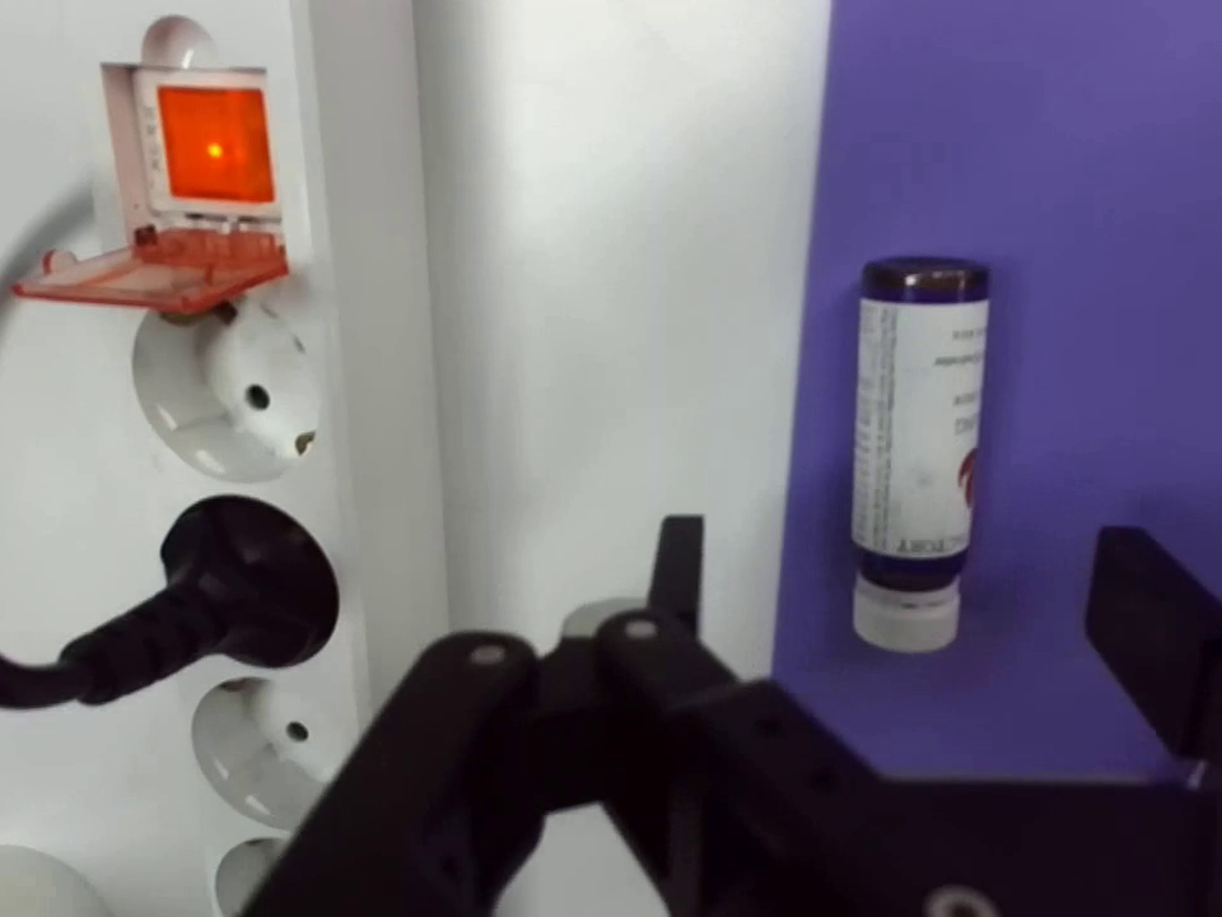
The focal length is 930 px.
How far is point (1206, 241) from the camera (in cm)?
18.2
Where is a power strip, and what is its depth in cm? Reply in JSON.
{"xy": [372, 319], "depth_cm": 18.8}
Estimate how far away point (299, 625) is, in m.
0.191
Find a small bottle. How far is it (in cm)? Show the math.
Pixel: (919, 433)
Opposite edges: (907, 653), (926, 258)
Size in pixels = sqrt((926 - 907)**2 + (653 - 258)**2) = 395 px
Actual size ~ 8.5 cm
Depth = focal length * actual size / size in pixels = 930 * 8.5 / 395 = 20.0 cm
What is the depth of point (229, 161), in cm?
17.4
